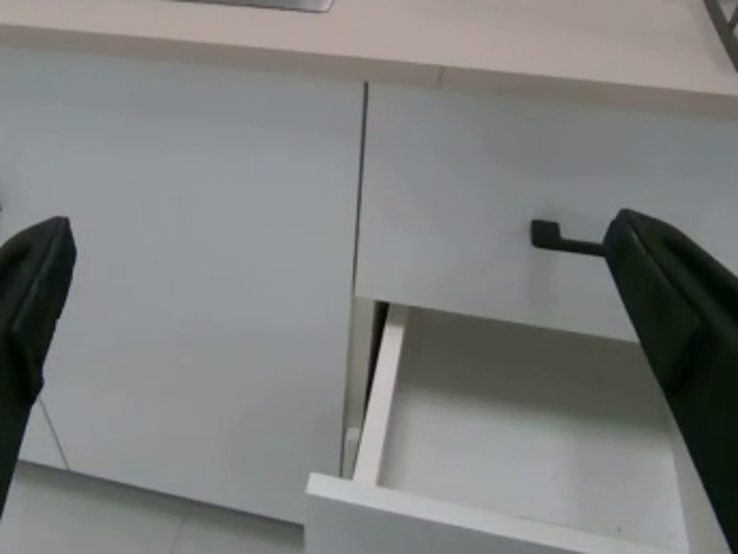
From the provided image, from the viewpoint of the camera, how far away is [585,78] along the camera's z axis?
1.538 feet

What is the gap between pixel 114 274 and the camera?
26.14 inches

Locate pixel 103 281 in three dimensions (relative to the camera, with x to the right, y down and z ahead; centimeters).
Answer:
(-26.3, 0.4, 67.0)

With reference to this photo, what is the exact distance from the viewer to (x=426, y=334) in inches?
33.08

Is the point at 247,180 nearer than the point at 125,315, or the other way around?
the point at 247,180

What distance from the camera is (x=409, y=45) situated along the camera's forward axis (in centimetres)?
49.5

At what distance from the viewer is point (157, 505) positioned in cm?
99.2

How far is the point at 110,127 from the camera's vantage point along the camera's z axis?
555 mm

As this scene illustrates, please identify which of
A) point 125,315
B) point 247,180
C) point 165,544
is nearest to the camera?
point 247,180

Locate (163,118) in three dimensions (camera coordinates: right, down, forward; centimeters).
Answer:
(-16.4, -12.5, 54.4)

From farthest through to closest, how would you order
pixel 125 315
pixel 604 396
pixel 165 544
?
pixel 165 544 > pixel 604 396 > pixel 125 315

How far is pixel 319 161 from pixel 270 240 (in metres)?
0.095

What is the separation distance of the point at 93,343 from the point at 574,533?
0.508 m

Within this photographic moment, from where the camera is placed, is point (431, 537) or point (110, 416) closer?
point (431, 537)

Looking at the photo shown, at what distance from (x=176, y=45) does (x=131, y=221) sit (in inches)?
7.46

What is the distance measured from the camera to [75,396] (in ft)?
2.630

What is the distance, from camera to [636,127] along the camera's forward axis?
50.1 centimetres

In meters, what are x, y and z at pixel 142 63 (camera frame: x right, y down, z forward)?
(-0.171, -0.160, 0.513)

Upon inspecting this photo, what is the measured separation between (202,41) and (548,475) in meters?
0.526

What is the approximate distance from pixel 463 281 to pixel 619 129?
17.5 cm

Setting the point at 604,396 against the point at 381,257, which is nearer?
the point at 381,257

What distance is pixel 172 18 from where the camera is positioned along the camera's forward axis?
51.3 cm

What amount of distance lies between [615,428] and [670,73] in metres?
0.417
